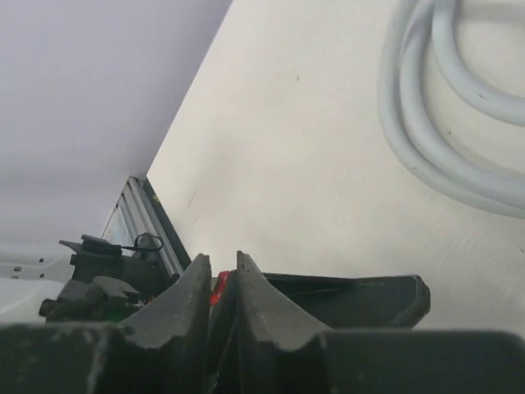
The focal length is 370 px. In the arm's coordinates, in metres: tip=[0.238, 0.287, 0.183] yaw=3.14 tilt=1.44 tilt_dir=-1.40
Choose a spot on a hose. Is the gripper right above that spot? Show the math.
Hose: pixel (426, 9)
Spot straight below the gripper: (301, 282)
Error right in the picture ≈ 0.065 m
Error up in the picture ≈ 0.242 m
Picture right, in the arm's axes = (cos(yaw), sin(yaw)) = (cos(3.14), sin(3.14)) = (-1.000, 0.002)
Picture up, in the arm's axes = (-sin(yaw), cos(yaw)) = (-0.002, -1.000)
Move = error right × picture right + error up × picture up = 0.065 × (-1.000, 0.002) + 0.242 × (-0.002, -1.000) = (-0.065, -0.242) m
Goal = tip + move = (0.238, 0.287) + (-0.065, -0.242) = (0.173, 0.045) m
Distance to move = √((-0.065)² + (-0.242)²) = 0.251 m
Lined up (within 0.02 m)? 0.251 ≥ 0.02, so no
